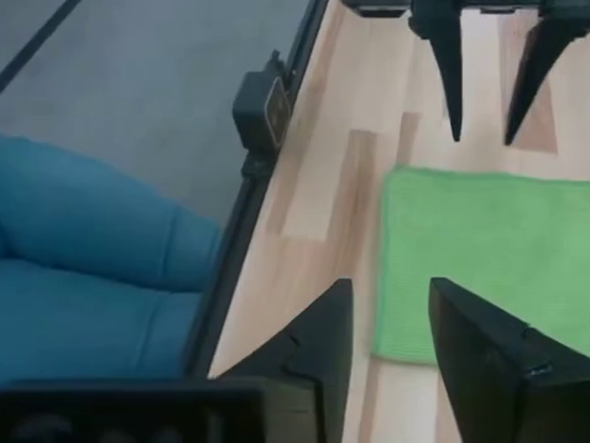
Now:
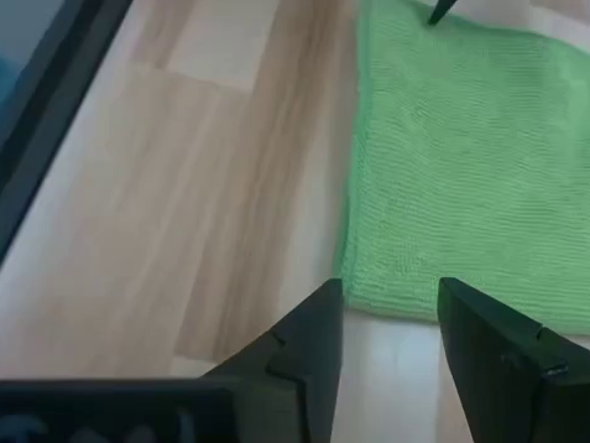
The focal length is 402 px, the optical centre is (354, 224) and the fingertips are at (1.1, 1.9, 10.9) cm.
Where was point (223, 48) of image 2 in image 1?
[309, 218]
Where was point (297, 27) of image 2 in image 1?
[348, 197]
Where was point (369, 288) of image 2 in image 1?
[390, 347]
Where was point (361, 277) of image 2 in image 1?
[385, 341]
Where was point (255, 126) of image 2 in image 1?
[327, 262]
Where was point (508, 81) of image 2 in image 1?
[482, 209]
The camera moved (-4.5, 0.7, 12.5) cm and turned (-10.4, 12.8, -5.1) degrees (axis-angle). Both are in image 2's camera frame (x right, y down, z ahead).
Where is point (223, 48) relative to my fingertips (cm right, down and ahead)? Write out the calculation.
In image 1: (309, 218)
Lens distortion: small
Corrected for the turn = (309, 218) rotated by (10.4, -12.8, 5.1) degrees = (216, 133)
Parallax in y = 133 − 48 = 85 px
Pixels from centre = 133 − 224 = -91 px
Depth = (focal length × move down − pixels from centre × move ahead) ÷ parallax = (402 × 0.7 − (-91) × 12.5) ÷ 85 = (281.4 − (-1137.5)) ÷ 85 = 1418.9 ÷ 85 = 16.7 cm
Right of the camera = (x − centre x) × depth ÷ focal length = (223 − 354) × 16.7 ÷ 402 = -5.4 cm
Down from the camera = (y − centre y) × depth ÷ focal length = (48 − 224) × 16.7 ÷ 402 = -7.3 cm
From the fingertips = (right, down, depth) − fingertips = (-5.4, -7.3, 16.7) − (1.1, 1.9, 10.9) = (-6.5, -9.2, 5.8) cm
Would the fingertips close on that exact spot? no
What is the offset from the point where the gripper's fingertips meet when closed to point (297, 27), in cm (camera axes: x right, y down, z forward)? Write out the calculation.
In image 1: (348, 197)
Lens distortion: small
Corrected for the turn = (348, 197) rotated by (10.4, -12.8, 5.1) degrees = (261, 115)
Parallax in y = 115 − 27 = 88 px
Pixels from centre = 115 − 224 = -109 px
Depth = (focal length × move down − pixels from centre × move ahead) ÷ parallax = (402 × 0.7 − (-109) × 12.5) ÷ 88 = (281.4 − (-1362.5)) ÷ 88 = 1643.9 ÷ 88 = 18.7 cm
Right of the camera = (x − centre x) × depth ÷ focal length = (297 − 354) × 18.7 ÷ 402 = -2.7 cm
Down from the camera = (y − centre y) × depth ÷ focal length = (27 − 224) × 18.7 ÷ 402 = -9.2 cm
From the fingertips = (right, down, depth) − fingertips = (-2.7, -9.2, 18.7) − (1.1, 1.9, 10.9) = (-3.8, -11.1, 7.8) cm
Would the fingertips close on that exact spot? no
